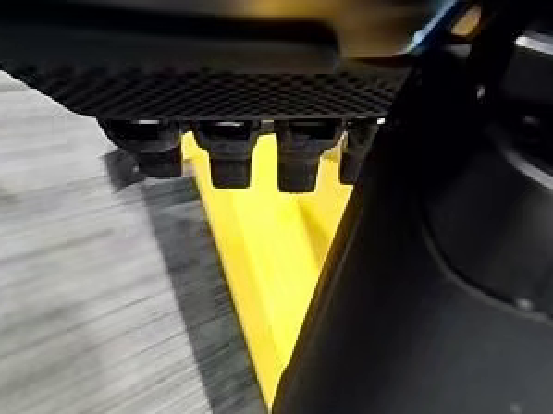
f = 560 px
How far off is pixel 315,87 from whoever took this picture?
8.1 cm
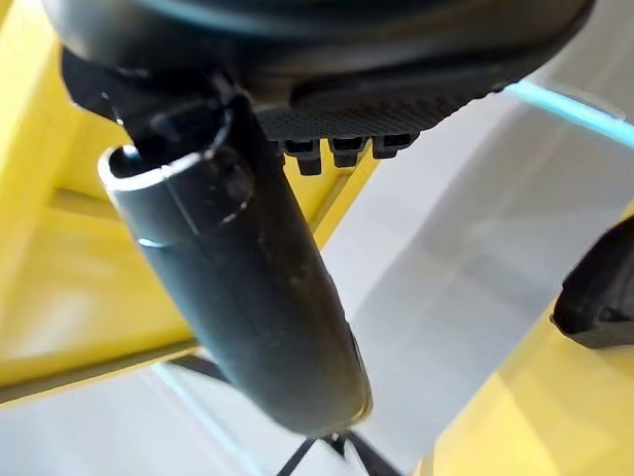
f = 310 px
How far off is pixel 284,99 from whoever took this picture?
5.7 cm
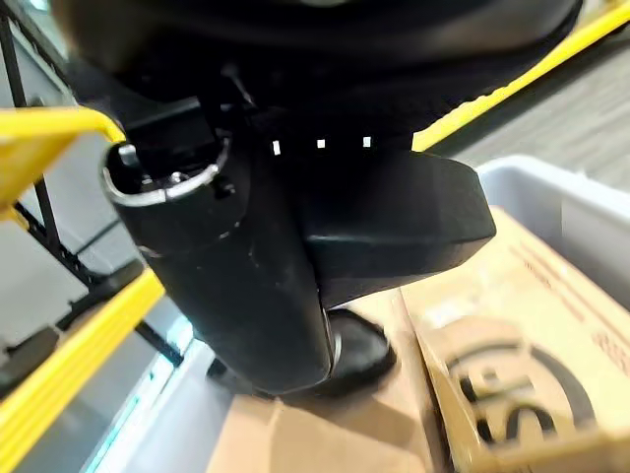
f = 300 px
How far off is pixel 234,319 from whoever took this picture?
6.7 cm
